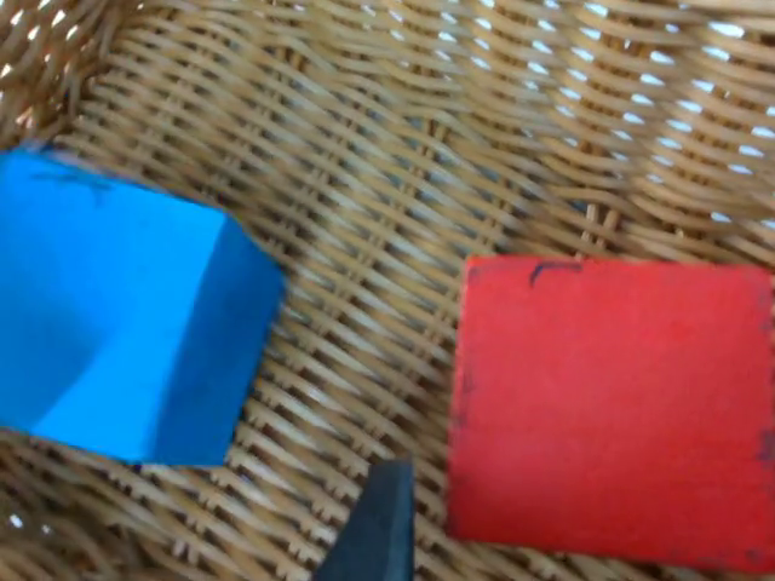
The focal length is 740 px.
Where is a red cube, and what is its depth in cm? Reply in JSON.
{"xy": [612, 406], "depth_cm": 11.8}
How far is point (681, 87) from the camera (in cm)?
15.0
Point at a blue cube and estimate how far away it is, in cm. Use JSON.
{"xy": [122, 328], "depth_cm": 13.6}
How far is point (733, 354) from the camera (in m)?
0.117
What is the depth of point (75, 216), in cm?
14.3
